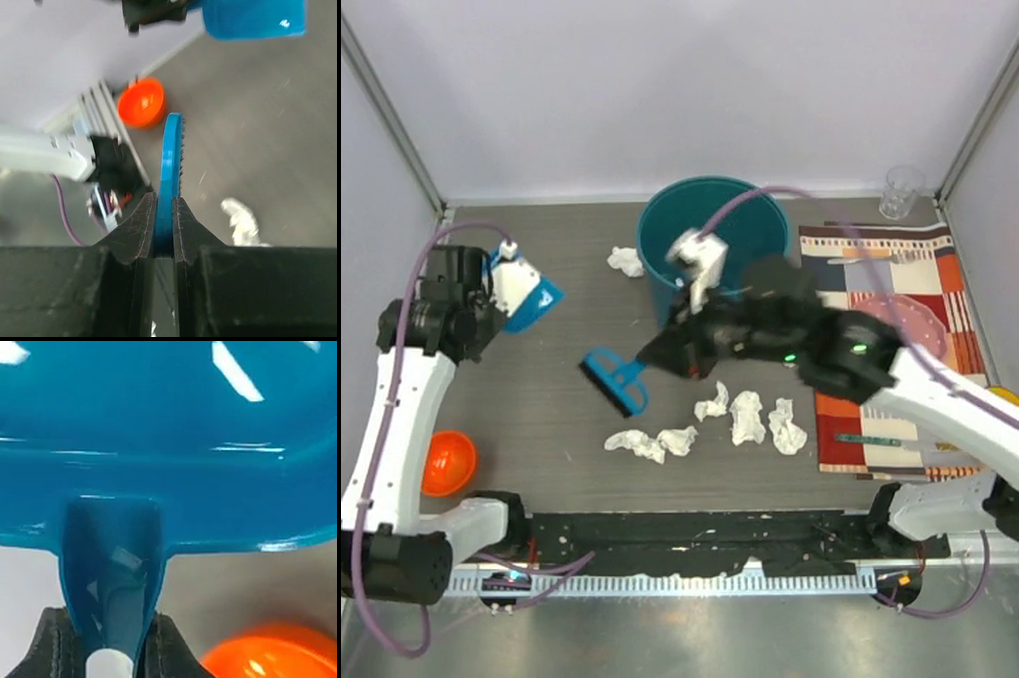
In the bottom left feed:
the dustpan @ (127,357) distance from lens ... 118 mm.
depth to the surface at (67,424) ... 122 mm.
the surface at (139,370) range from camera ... 119 mm.
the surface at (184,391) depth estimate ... 121 mm.
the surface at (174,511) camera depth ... 112 mm.
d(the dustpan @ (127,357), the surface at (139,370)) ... 4 mm.
